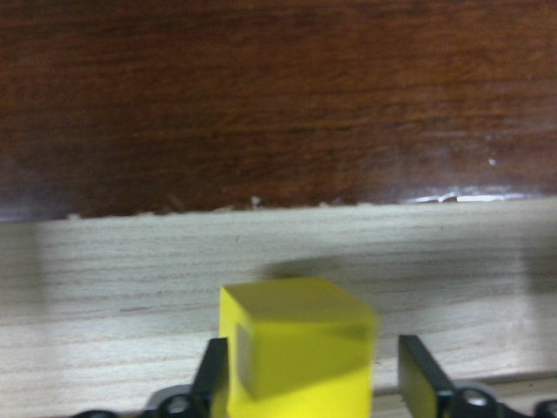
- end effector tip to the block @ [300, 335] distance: 3 centimeters
